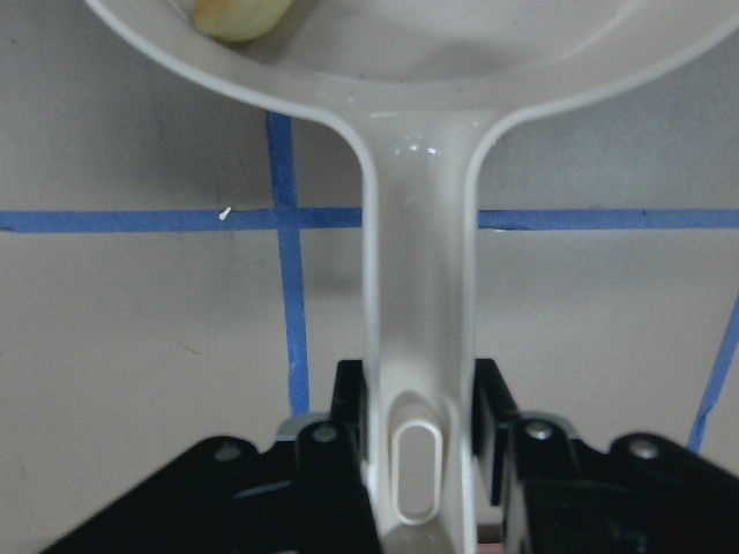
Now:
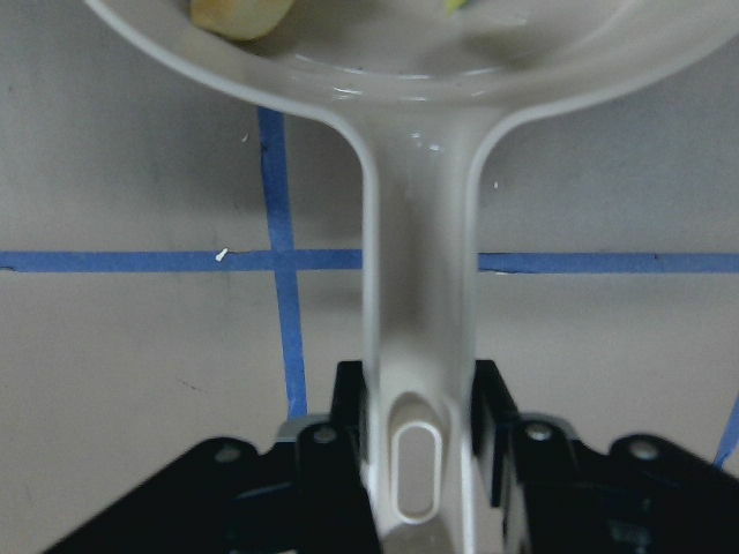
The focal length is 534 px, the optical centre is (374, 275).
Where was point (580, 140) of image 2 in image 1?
hidden
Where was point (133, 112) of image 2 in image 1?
[137, 67]
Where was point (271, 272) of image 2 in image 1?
[275, 232]
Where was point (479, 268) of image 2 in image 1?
[478, 225]
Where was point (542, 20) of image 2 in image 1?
out of view
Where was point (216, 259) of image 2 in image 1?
[219, 217]
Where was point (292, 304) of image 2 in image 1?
[295, 263]
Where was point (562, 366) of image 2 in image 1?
[557, 322]
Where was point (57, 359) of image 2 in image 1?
[54, 324]
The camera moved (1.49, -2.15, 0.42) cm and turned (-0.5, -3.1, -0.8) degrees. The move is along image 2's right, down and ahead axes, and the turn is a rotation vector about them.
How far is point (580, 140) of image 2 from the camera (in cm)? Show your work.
In image 1: hidden, so can't triangulate
Depth by eye ≈ 22.5 cm
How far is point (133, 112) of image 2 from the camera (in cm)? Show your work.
In image 1: (137, 67)
Lens distortion: small
Without the rotation = (137, 67) rotated by (0.5, 3.1, 0.8) degrees = (173, 63)
Disparity in y = 63 - 112 = -49 px
Pixels from centre = 63 - 275 = -212 px
Depth = (focal length * move down - pixels from centre * move ahead) / disparity = (534 * (-2.15) - (-212) * 0.42) / (-49) = (-1148.1 - (-89.04)) / (-49) = -1059.06 / (-49) = 21.6 cm
